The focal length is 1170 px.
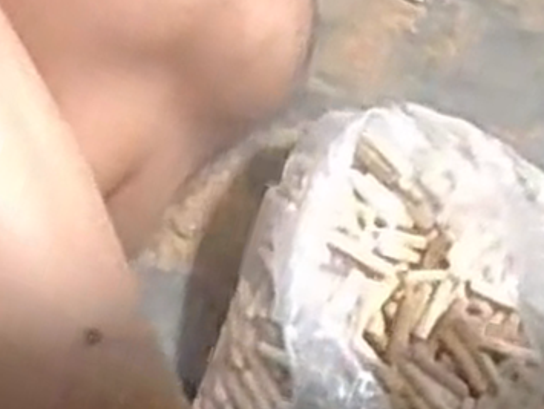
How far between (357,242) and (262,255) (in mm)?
55

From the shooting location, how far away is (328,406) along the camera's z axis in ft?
1.994

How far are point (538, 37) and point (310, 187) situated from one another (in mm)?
208

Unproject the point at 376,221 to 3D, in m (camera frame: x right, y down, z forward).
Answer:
(0.058, 0.009, 0.650)

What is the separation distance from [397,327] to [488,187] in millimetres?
104

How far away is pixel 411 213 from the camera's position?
0.664 meters

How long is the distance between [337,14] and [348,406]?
0.923 feet

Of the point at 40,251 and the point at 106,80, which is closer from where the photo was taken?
the point at 40,251

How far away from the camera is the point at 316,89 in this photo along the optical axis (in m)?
0.761

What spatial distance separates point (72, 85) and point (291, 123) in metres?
0.414

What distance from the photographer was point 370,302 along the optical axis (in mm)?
637

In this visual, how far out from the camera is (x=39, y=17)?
317 millimetres

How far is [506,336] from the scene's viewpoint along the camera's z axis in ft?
2.151

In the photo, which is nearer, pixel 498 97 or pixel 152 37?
pixel 152 37

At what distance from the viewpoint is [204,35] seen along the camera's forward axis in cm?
32.2

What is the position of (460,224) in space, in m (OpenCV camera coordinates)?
(0.111, 0.012, 0.687)

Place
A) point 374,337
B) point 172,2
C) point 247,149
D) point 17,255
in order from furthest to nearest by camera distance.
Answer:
point 247,149, point 374,337, point 172,2, point 17,255

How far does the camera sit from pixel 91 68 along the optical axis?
320 mm

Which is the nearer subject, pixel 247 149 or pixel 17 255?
pixel 17 255

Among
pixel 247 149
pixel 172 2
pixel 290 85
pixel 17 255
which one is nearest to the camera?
pixel 17 255

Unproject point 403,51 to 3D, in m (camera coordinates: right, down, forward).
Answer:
(0.086, -0.100, 0.771)

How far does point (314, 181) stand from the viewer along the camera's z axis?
2.184 feet

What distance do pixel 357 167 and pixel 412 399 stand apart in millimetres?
135
